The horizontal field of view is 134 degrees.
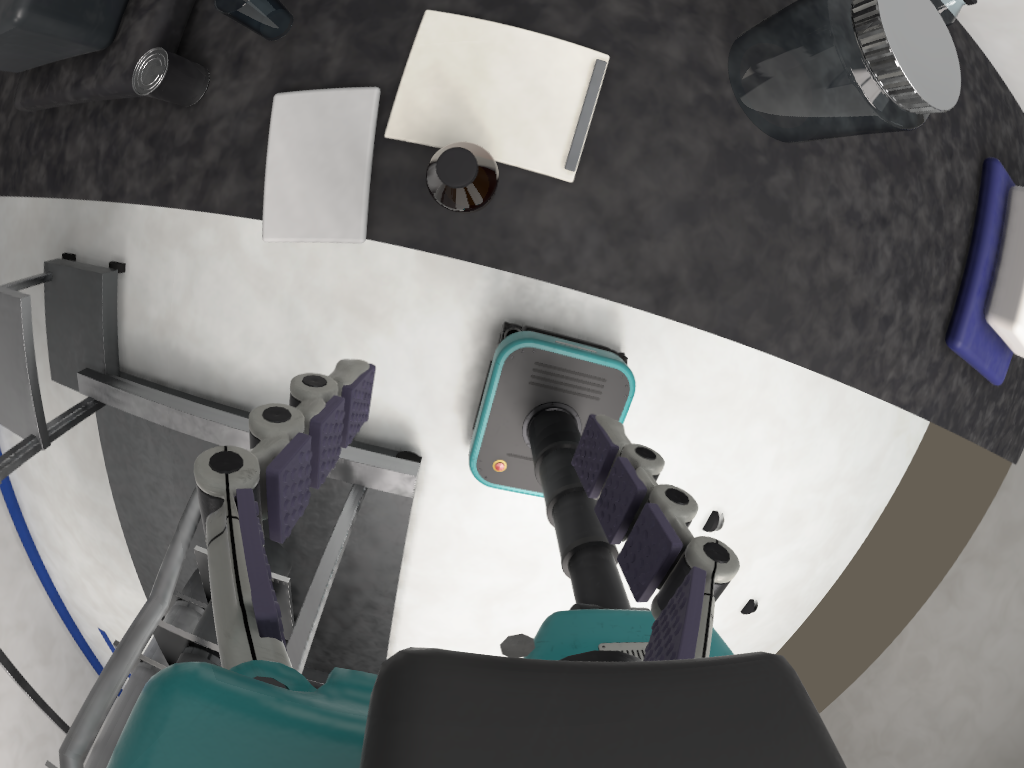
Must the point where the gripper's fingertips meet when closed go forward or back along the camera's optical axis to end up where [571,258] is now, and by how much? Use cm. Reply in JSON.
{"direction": "forward", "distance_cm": 42.9}

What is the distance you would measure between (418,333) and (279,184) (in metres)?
1.033

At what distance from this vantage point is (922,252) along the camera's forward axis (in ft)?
1.916

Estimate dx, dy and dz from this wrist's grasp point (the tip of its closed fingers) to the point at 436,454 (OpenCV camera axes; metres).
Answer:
(-0.288, 0.264, 1.560)

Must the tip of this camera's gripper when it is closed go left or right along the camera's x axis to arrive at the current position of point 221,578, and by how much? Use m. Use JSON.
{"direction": "left", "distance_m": 0.038}

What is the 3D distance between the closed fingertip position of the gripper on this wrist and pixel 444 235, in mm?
469

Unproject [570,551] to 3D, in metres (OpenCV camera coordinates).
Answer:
(0.117, 0.336, 0.831)

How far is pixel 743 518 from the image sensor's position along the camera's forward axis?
195.2 centimetres

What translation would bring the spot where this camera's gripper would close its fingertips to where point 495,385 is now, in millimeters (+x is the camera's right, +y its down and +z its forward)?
(-40, -11, 1212)

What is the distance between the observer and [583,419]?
1.418 metres

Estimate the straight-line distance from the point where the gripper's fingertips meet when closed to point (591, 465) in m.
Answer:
0.041

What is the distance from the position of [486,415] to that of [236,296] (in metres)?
1.067

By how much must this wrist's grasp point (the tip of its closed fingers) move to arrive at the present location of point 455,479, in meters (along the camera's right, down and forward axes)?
(-0.220, 0.375, 1.607)

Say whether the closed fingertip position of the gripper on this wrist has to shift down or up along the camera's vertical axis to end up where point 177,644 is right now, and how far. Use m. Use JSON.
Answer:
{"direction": "down", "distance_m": 0.775}

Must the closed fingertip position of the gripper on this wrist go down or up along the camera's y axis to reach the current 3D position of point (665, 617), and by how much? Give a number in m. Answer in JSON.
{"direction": "down", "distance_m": 0.038}

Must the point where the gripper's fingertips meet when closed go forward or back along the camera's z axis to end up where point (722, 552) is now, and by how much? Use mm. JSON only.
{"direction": "back", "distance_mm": 54}

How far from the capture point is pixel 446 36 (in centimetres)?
44.8

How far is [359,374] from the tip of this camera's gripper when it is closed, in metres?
0.044

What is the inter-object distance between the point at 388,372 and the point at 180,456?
1059mm

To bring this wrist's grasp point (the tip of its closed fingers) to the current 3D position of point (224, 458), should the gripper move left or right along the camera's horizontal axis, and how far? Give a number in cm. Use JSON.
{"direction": "left", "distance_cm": 4.9}
